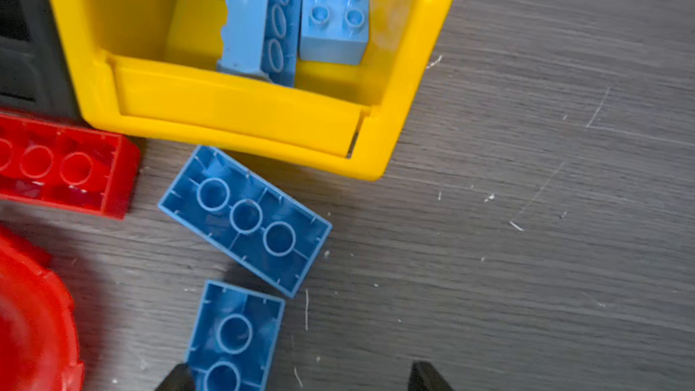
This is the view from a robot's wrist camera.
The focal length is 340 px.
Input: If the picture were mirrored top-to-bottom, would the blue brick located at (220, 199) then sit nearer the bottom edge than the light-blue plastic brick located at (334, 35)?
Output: No
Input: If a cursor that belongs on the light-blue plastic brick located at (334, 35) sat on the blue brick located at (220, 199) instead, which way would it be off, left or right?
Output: Left
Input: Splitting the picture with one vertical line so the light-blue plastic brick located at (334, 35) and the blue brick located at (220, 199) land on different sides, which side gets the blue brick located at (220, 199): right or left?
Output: Left
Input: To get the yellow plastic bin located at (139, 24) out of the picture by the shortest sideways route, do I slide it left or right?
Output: Left
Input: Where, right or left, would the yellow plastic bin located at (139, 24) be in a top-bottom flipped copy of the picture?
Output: Left
